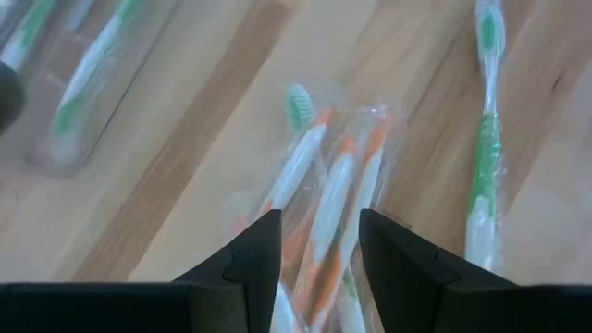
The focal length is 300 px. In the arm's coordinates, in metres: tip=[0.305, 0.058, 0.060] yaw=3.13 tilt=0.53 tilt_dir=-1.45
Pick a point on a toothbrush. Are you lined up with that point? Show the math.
Toothbrush: pixel (326, 223)
Spot straight below the gripper: (324, 221)
Error right in the image ≈ 0.000 m
Error up in the image ≈ -0.001 m
Image right, in the arm's axes = (cos(yaw), sin(yaw)) = (cos(3.13), sin(3.13)) = (-1.000, 0.012)
Image up, in the arm's axes = (-sin(yaw), cos(yaw)) = (-0.012, -1.000)
Move = error right · image right + error up · image up = 0.000 · (-1.000, 0.012) + (-0.001) · (-0.012, -1.000) = (0.000, 0.001) m
Target = tip + move = (0.305, 0.058) + (0.000, 0.001) = (0.305, 0.059) m
Length of the move = √(0.000² + 0.001²) = 0.001 m
Lined up (within 0.02 m)? 0.001 < 0.02, so yes
